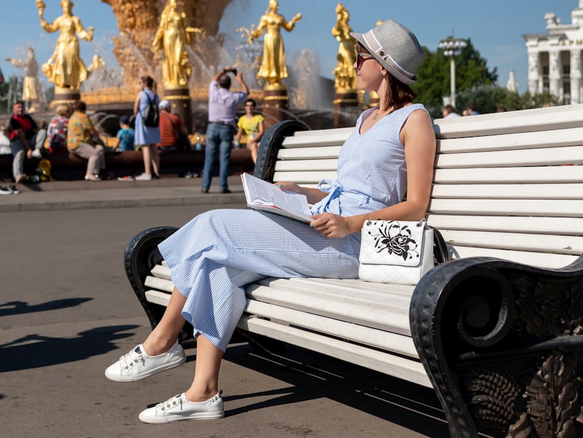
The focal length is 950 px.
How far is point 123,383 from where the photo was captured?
4.05 meters

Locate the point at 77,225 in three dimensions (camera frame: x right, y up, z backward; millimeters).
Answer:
(-2602, -80, -11497)

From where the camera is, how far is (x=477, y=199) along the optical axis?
3.68 m

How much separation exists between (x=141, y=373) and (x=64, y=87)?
20348 millimetres

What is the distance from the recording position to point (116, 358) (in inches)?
178

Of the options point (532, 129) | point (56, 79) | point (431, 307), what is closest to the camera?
point (431, 307)

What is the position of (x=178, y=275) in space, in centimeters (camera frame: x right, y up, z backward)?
(-42, -21, -356)

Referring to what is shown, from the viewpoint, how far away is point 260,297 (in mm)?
3540

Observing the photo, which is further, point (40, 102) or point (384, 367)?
point (40, 102)

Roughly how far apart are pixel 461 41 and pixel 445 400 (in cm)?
5770

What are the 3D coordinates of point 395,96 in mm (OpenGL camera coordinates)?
(422, 493, -3850)

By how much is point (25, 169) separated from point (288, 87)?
65.3 ft

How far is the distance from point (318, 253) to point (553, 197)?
893mm

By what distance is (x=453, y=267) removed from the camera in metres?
2.62

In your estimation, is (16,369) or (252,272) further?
(16,369)

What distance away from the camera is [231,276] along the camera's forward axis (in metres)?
3.57

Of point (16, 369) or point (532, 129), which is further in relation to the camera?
point (16, 369)

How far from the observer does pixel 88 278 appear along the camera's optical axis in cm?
728

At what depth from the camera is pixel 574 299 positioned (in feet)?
9.60

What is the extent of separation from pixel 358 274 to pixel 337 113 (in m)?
27.3

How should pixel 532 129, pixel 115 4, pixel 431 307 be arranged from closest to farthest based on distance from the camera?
1. pixel 431 307
2. pixel 532 129
3. pixel 115 4

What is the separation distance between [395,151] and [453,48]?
55101 millimetres

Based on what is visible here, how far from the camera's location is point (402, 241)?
3.42 meters
